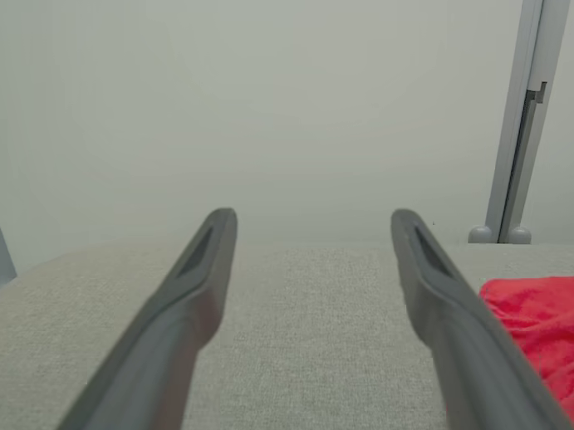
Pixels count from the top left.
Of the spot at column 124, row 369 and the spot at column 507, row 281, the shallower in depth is the spot at column 124, row 369.
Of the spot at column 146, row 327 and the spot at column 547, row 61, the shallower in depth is the spot at column 146, row 327.
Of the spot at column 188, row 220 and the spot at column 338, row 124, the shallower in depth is the spot at column 338, row 124.
